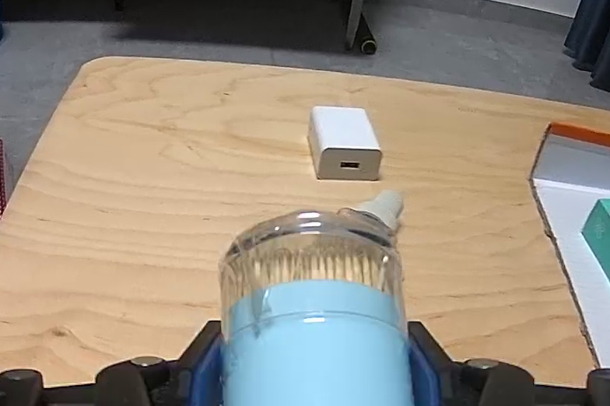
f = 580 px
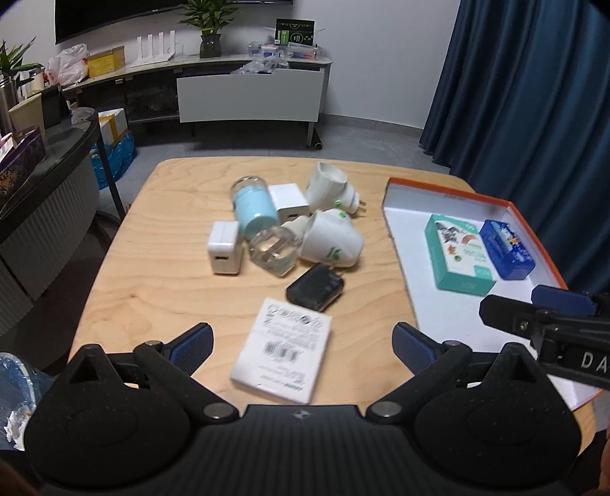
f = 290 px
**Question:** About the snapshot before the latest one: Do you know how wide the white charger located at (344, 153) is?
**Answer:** I'd put it at 4.6 cm.

